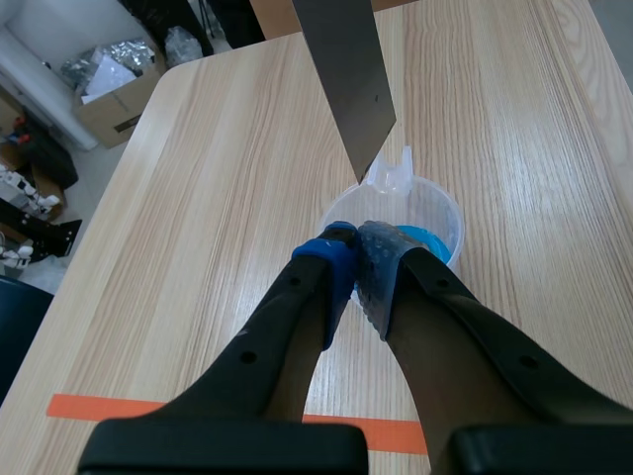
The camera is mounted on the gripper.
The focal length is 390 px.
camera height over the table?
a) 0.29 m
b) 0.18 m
a) 0.29 m
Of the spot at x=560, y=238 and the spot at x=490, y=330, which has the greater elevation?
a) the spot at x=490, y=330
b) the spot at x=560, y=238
a) the spot at x=490, y=330
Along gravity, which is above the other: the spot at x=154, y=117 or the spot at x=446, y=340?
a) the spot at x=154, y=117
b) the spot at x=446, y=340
b) the spot at x=446, y=340
